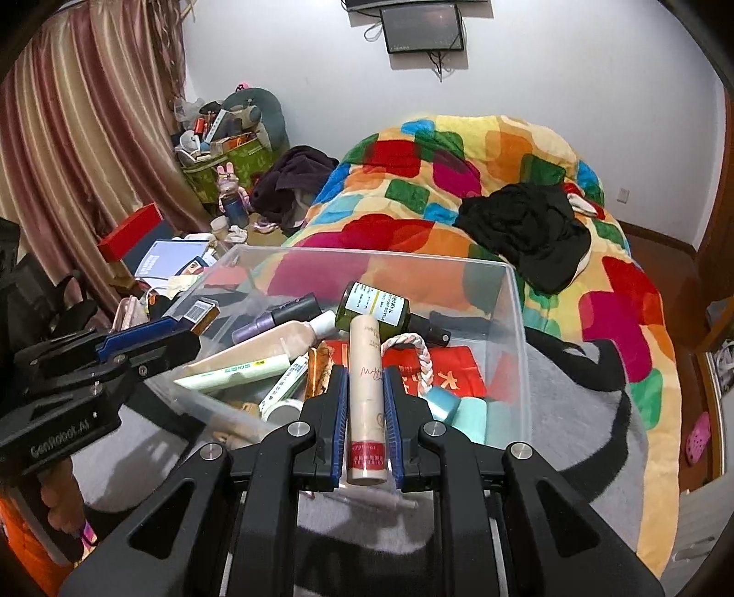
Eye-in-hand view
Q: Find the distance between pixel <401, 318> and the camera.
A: 21.4 centimeters
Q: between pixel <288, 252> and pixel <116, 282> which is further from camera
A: Pixel <116, 282>
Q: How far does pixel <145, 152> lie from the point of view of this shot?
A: 116.2 centimeters
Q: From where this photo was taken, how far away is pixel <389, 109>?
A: 134.0 centimeters
